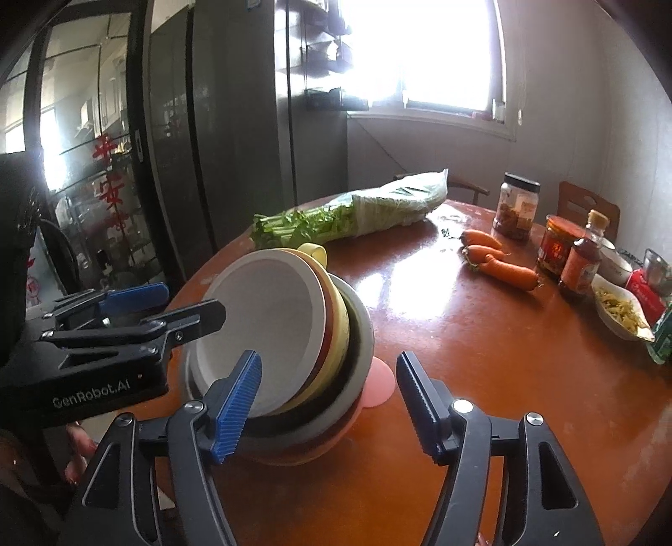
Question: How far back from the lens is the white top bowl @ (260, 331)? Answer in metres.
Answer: Close to 0.168 m.

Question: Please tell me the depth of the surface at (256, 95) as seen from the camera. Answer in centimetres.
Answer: 69.9 cm, roughly.

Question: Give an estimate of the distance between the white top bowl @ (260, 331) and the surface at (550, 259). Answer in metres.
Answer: 0.482 m

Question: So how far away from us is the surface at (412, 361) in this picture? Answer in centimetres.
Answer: Roughly 10.4 cm.

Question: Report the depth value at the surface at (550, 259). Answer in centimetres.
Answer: 34.1 cm.

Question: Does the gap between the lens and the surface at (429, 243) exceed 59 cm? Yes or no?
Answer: No

